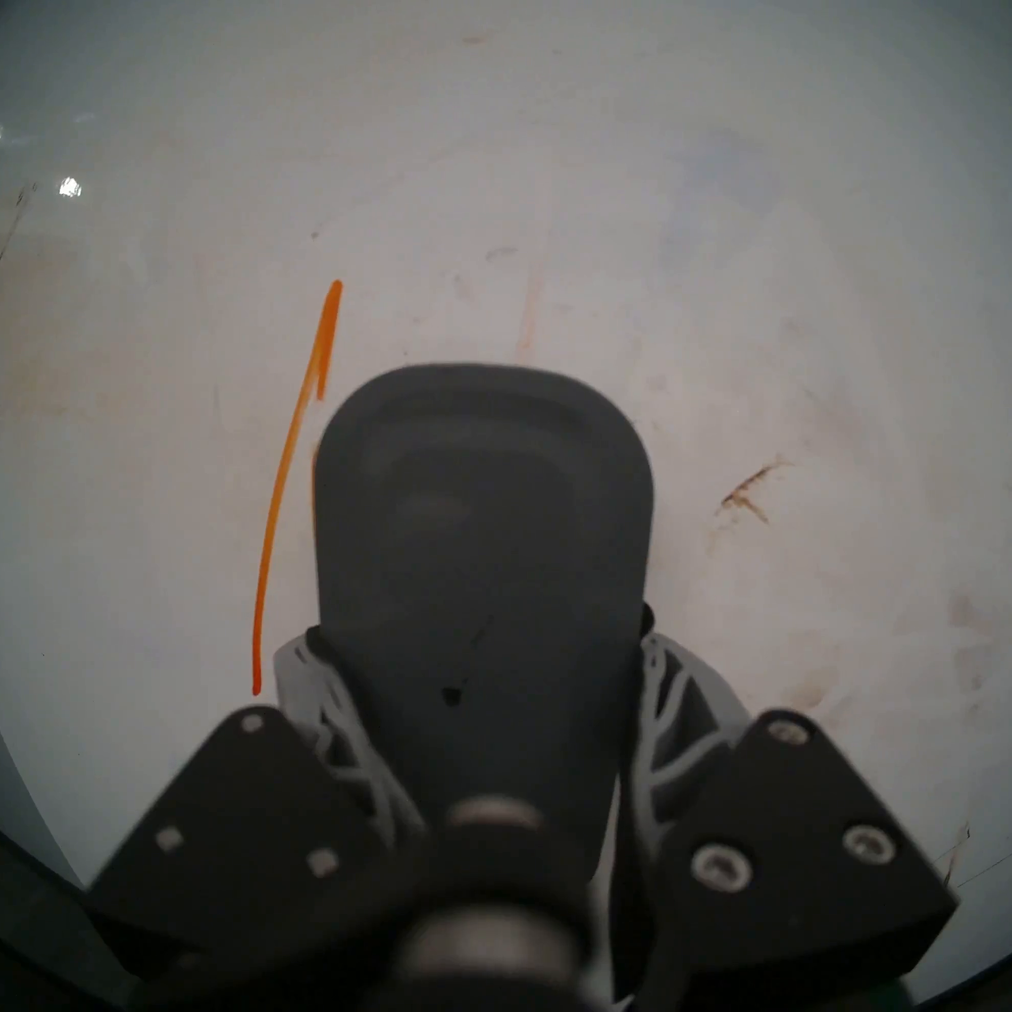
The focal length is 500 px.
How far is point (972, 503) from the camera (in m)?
0.09
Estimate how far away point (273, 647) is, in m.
0.12
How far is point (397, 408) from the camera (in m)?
0.09
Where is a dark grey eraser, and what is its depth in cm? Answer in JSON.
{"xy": [481, 529], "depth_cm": 8.6}
